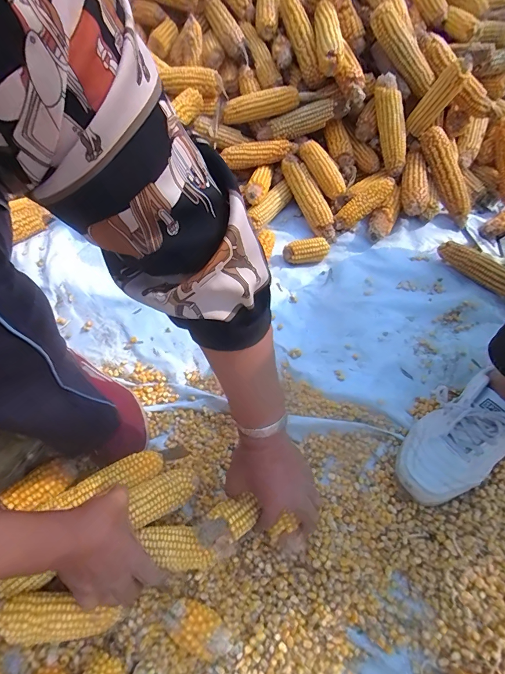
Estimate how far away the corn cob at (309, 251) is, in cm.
71.7
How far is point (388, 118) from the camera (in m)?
0.709
